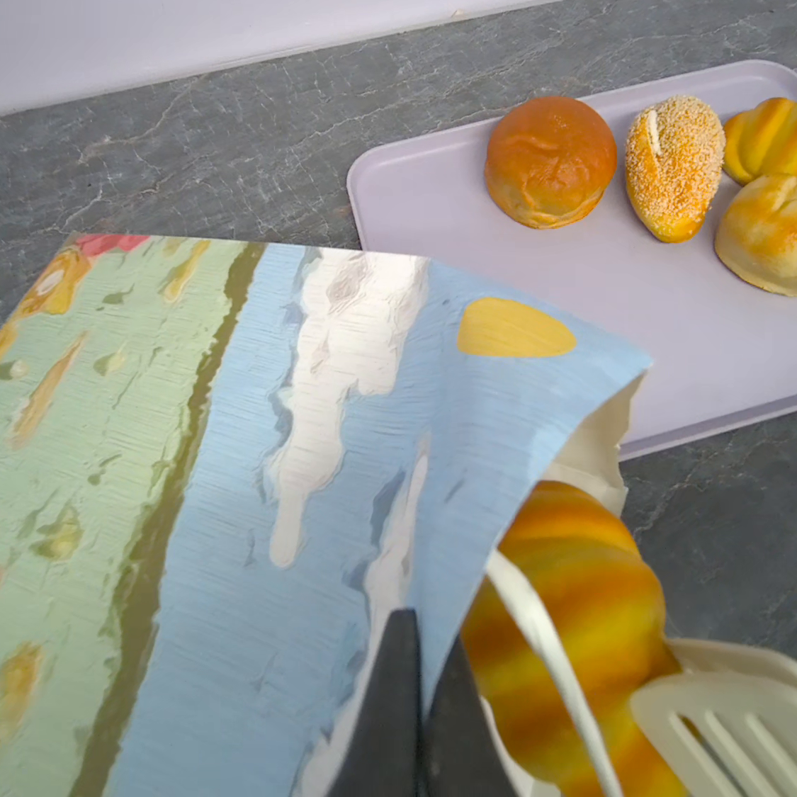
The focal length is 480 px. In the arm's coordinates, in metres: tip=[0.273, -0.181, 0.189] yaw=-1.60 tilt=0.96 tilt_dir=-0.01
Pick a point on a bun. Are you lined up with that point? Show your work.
Bun: pixel (550, 160)
Spot straight below the gripper: (417, 642)
Error right in the image: about 0.096 m
Error up in the image: about 0.267 m
Image right, in the arm's axes = (cos(yaw), sin(yaw)) = (cos(-1.60), sin(-1.60)) = (-0.029, -1.000)
Image up, in the arm's axes = (-sin(yaw), cos(yaw)) = (1.000, -0.029)
Move = error right * image right + error up * image up = 0.096 * (-0.029, -1.000) + 0.267 * (1.000, -0.029) = (0.264, -0.104) m
Goal = tip + move = (0.273, -0.181) + (0.264, -0.104) = (0.537, -0.285) m
Length of the move = sqrt(0.264^2 + (-0.104)^2) = 0.284 m
Lined up (within 0.02 m)? 0.284 >= 0.02, so no
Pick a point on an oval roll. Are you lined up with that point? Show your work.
Oval roll: pixel (672, 164)
Spot straight below the gripper: (417, 642)
Error right in the image: about 0.176 m
Error up in the image: about 0.259 m
Image right, in the arm's axes = (cos(yaw), sin(yaw)) = (cos(-1.60), sin(-1.60)) = (-0.029, -1.000)
Image up, in the arm's axes = (-sin(yaw), cos(yaw)) = (1.000, -0.029)
Move = error right * image right + error up * image up = 0.176 * (-0.029, -1.000) + 0.259 * (1.000, -0.029) = (0.254, -0.184) m
Goal = tip + move = (0.273, -0.181) + (0.254, -0.184) = (0.527, -0.365) m
Length of the move = sqrt(0.254^2 + (-0.184)^2) = 0.314 m
Lined up (within 0.02 m)? 0.314 >= 0.02, so no
